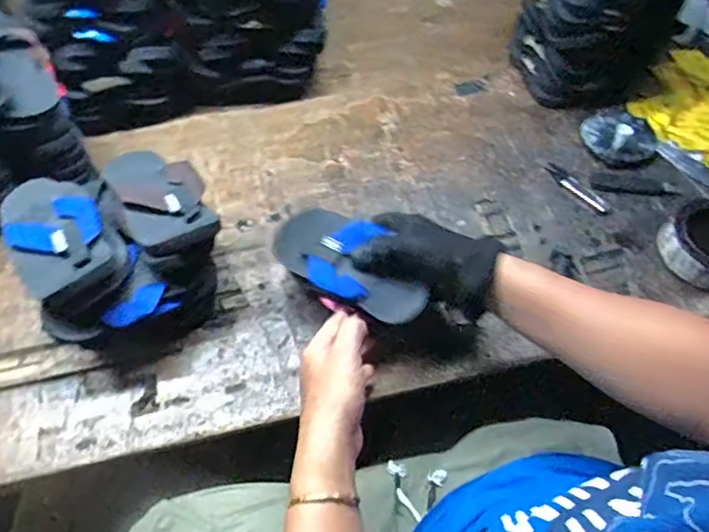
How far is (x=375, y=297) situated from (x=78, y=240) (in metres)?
0.288

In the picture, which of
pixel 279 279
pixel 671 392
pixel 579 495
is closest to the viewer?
pixel 579 495

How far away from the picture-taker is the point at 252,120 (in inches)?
31.68

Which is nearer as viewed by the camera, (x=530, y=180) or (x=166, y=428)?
(x=166, y=428)

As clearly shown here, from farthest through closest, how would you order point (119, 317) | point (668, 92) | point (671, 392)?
point (668, 92) > point (119, 317) > point (671, 392)

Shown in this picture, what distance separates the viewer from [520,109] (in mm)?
818

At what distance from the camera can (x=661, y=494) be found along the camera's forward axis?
1.078 feet

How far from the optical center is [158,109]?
30.80 inches

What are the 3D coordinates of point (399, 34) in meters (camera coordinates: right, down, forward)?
(0.071, -0.367, 0.909)

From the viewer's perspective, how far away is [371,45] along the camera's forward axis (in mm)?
895

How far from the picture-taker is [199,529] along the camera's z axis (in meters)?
0.573

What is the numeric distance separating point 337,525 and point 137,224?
33.5 centimetres

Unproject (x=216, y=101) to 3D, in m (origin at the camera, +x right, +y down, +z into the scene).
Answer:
(-0.191, -0.228, 0.795)

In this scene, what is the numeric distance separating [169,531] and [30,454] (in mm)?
155

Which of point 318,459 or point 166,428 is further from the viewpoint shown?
point 166,428

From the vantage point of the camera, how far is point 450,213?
2.369ft

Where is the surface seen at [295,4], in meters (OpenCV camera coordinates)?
(-0.071, -0.315, 0.691)

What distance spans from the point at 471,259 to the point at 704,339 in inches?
7.81

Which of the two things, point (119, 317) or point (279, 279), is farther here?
point (279, 279)

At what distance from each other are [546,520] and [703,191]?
20.96 inches

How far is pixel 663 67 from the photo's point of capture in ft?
2.814

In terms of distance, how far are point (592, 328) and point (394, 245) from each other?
7.46 inches

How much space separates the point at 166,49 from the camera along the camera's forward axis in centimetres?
71.9
